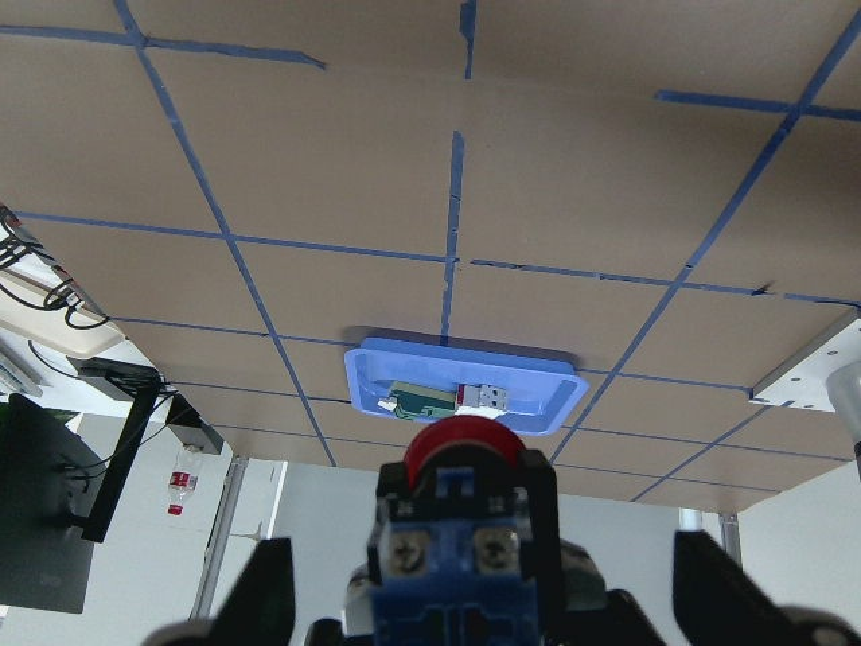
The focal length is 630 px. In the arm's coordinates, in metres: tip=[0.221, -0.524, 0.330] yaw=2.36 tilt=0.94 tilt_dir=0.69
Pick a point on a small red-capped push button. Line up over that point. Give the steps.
Small red-capped push button: pixel (460, 518)
Where the gripper would land: (486, 470)
Offset right in the picture ≈ -0.006 m
Offset up in the picture ≈ 0.017 m, after correcting for the viewing angle (in raw pixels, the point is below the landing spot)
Picture right, in the arm's axes = (cos(yaw), sin(yaw)) = (cos(2.36), sin(2.36)) = (-0.710, 0.704)
Picture up, in the arm's axes = (-sin(yaw), cos(yaw)) = (-0.704, -0.710)
Move = offset right × picture right + offset up × picture up = -0.006 × (-0.710, 0.704) + 0.017 × (-0.704, -0.710) = (-0.008, -0.016) m
Target = tip + move = (0.221, -0.524) + (-0.008, -0.016) = (0.213, -0.540) m
Length of the move = √((-0.008)² + (-0.016)²) = 0.018 m
Lined up before the move (within 0.02 m)? 0.018 < 0.02, so yes
